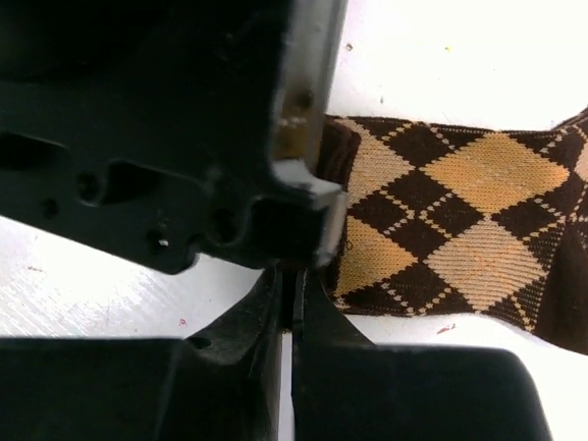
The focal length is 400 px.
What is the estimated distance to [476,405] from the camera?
0.098 ft

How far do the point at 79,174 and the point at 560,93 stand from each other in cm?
19.2

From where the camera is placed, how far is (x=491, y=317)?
0.544 feet

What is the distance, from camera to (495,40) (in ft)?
0.546

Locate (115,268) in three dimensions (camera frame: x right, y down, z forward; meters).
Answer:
(-0.064, 0.017, 0.146)

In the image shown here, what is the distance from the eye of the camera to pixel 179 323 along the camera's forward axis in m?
0.149

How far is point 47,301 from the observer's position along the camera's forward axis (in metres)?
0.143

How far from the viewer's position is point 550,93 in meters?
0.170

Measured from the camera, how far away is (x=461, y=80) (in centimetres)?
16.4

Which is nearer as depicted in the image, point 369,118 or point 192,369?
point 192,369

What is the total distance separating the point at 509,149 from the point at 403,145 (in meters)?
0.044

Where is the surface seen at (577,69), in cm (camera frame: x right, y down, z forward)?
(12.6, -6.7, 17.2)

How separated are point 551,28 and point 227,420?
20.2 centimetres

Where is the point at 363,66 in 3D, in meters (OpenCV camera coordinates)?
(0.028, -0.061, 0.159)

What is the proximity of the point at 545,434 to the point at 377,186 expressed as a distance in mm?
130

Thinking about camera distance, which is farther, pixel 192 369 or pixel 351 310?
pixel 351 310

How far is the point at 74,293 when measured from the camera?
0.144 metres

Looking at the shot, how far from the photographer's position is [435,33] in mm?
163

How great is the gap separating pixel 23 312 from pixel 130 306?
36 mm

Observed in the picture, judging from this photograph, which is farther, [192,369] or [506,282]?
[506,282]

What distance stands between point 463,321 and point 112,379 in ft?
0.524
